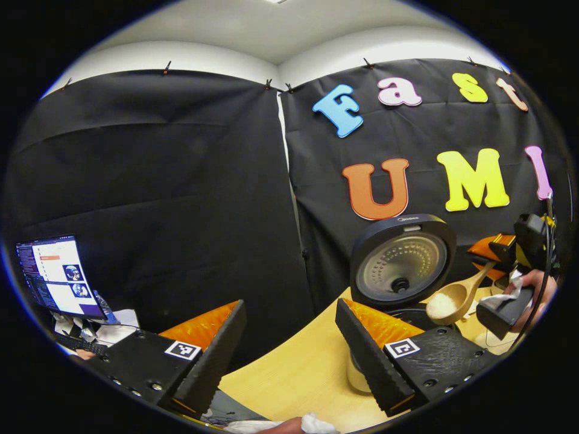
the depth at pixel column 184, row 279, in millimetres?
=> around 647 millimetres
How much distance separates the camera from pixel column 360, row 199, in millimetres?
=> around 846 millimetres
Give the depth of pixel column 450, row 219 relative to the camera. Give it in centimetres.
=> around 58.4 centimetres
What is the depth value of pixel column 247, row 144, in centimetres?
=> around 87.9 centimetres
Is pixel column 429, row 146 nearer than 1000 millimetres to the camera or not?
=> yes
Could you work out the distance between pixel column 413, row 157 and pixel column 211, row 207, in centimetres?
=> around 90.8 centimetres
